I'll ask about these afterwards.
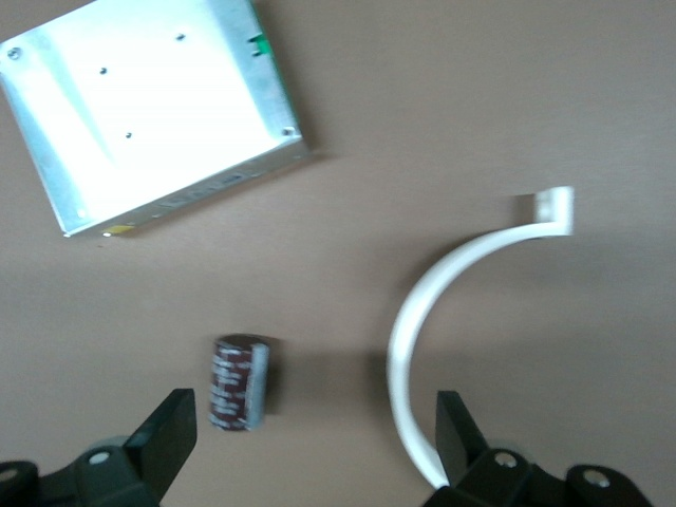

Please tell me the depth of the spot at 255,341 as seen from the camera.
I'd say 22.9 cm.
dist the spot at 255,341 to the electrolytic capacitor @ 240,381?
Estimated: 2.3 cm.
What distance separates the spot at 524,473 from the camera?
The spot at 524,473 sits about 9.9 cm away.
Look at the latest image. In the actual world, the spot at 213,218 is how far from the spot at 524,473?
19.9 cm
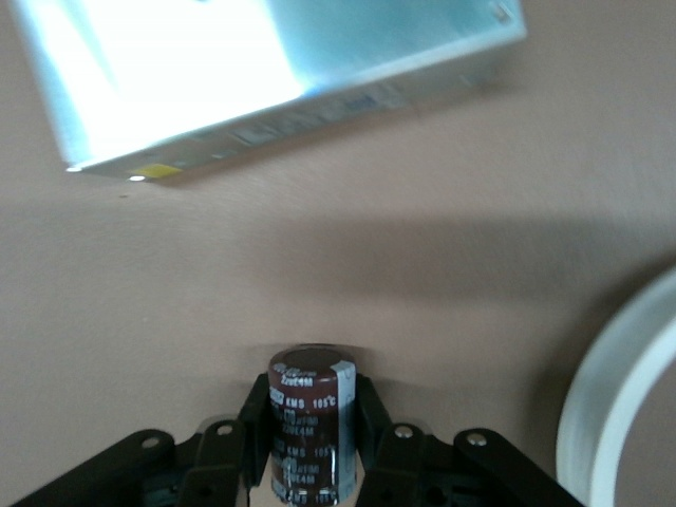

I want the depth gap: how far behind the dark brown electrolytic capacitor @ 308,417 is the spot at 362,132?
2.0 cm.
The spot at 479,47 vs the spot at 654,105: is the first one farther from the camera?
nope
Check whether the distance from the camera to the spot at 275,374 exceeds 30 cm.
nope
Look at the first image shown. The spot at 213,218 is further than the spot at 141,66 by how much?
4.2 cm more distance.
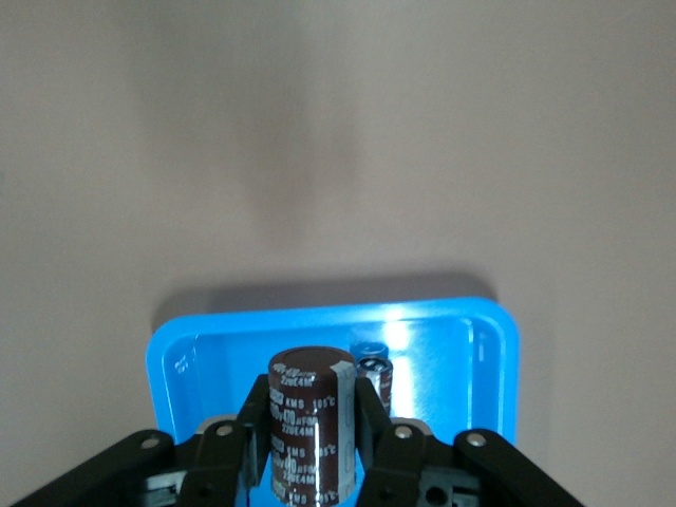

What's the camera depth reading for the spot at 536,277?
About 30.6 cm from the camera.
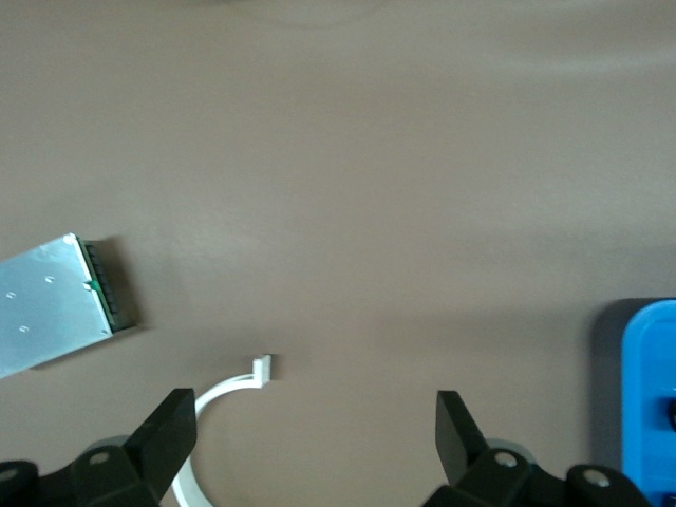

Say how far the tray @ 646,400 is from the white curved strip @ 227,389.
The distance is about 37.0 cm.
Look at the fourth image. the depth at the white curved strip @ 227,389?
Maybe 36.8 cm.
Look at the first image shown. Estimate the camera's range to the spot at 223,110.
Approximately 19.6 cm.
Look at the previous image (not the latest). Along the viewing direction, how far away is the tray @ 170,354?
About 28.6 cm.
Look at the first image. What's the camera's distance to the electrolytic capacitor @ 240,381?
Roughly 21.6 cm from the viewpoint.
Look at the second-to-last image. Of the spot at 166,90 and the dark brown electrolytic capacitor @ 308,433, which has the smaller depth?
That's the dark brown electrolytic capacitor @ 308,433.
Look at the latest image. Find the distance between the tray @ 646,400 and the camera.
Looks like 35.5 cm.
